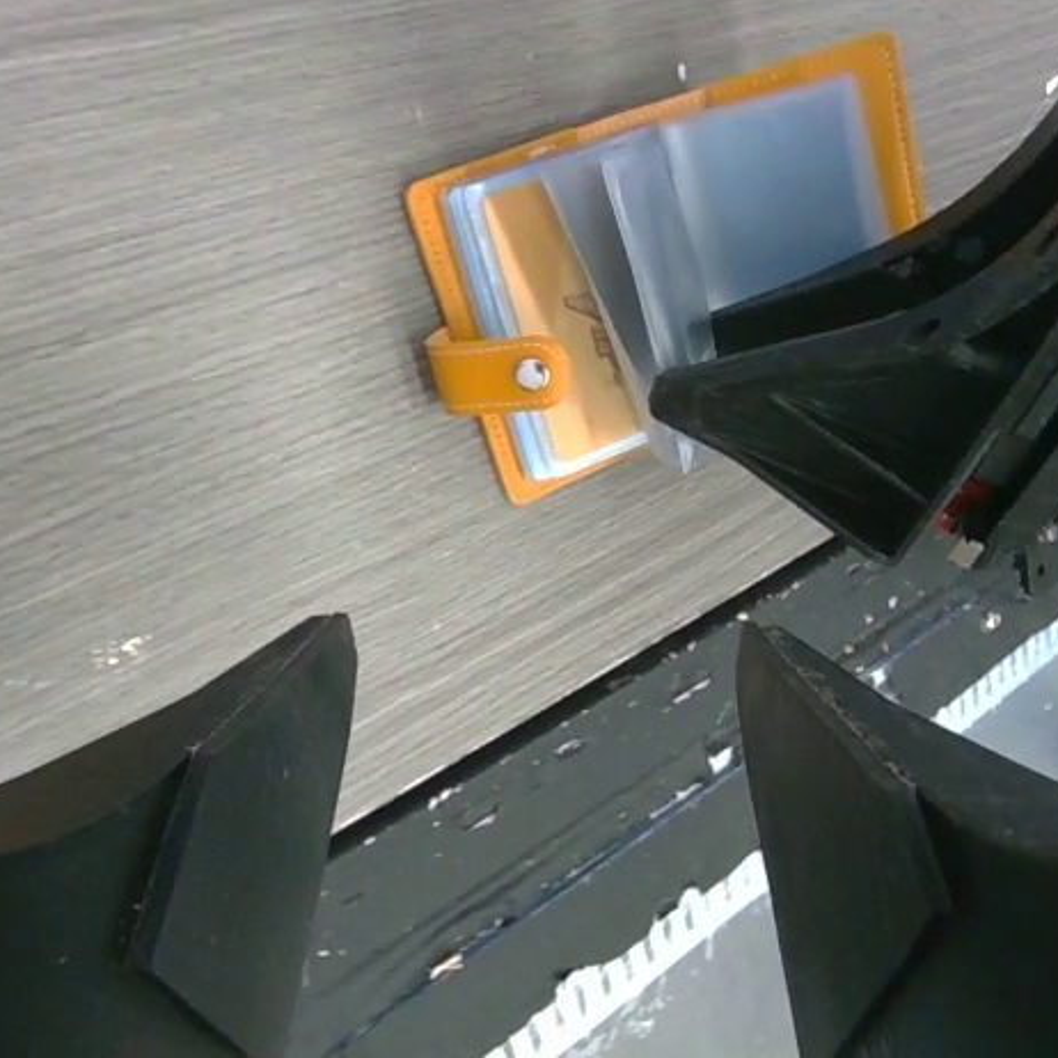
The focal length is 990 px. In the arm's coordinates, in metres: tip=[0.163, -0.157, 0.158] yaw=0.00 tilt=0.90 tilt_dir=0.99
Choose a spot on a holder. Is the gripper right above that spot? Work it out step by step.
Holder: at (779, 154)
Going straight down, the gripper lands at: (233, 505)
Gap right in the picture ≈ 0.148 m
Gap up in the picture ≈ 0.100 m
Picture right, in the arm's axes = (cos(yaw), sin(yaw)) = (cos(0.00), sin(0.00)) = (1.000, 0.000)
Picture up, in the arm's axes = (-sin(yaw), cos(yaw)) = (0.000, 1.000)
Move = gap right × picture right + gap up × picture up = 0.148 × (1.000, 0.000) + 0.100 × (0.000, 1.000) = (0.148, 0.100) m
Target = tip + move = (0.163, -0.157) + (0.148, 0.100) = (0.311, -0.057) m
Length of the move = √(0.148² + 0.100²) = 0.179 m
Lined up (within 0.02 m)? 0.179 ≥ 0.02, so no
